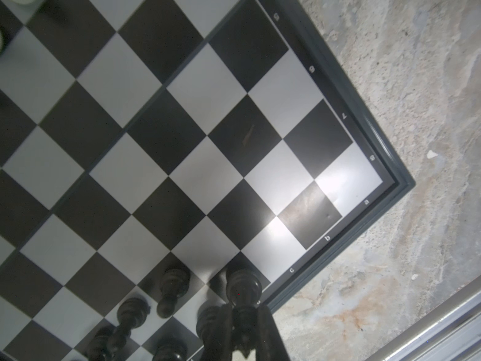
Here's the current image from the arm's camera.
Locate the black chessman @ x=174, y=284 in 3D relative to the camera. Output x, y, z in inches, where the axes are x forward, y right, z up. [4.3, -1.4, -1.7]
